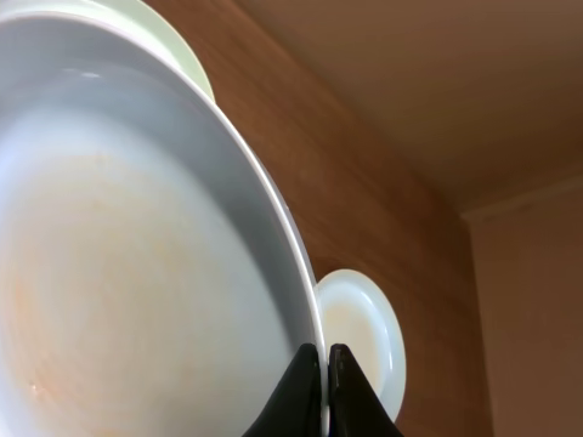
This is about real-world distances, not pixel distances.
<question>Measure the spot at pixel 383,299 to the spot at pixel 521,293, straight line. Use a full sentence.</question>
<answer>Going straight from the spot at pixel 383,299 to the spot at pixel 521,293 covers 345 mm.</answer>
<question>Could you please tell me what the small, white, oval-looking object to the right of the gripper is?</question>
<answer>It appears to be a small white dish, such as a plate or shallow bowl.</answer>
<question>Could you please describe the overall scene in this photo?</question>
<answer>A large, pale dish fills the left side of the view, very close to the camera, with black gripper fingers at its rim. Behind it, other pale dishes rest on a brown, wood-like surface. A plain, brownish surface fills the upper right.</answer>
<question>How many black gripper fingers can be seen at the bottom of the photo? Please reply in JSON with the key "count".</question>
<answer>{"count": 2}</answer>
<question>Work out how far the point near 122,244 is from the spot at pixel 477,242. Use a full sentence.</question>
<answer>The 3D distance between the point near 122,244 and the spot at pixel 477,242 comes to 769 mm.</answer>
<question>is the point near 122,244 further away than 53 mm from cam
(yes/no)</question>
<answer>Yes.</answer>
